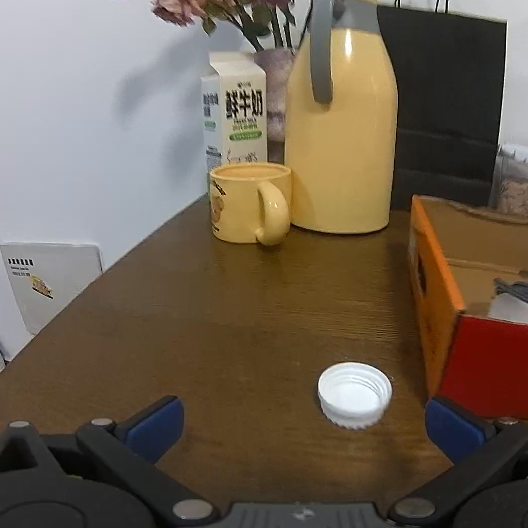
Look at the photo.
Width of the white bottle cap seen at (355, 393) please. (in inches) To fit around the white bottle cap seen at (355, 393), the fingers should spread 1.6 in.
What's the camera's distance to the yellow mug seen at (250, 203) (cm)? In camera coordinates, the yellow mug seen at (250, 203) has a depth of 39.5 cm.
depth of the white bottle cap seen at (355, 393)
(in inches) From where the picture was taken, the white bottle cap seen at (355, 393) is about 8.1 in away.
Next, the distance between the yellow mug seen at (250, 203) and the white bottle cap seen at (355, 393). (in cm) The distance of the yellow mug seen at (250, 203) from the white bottle cap seen at (355, 393) is about 26.1 cm.
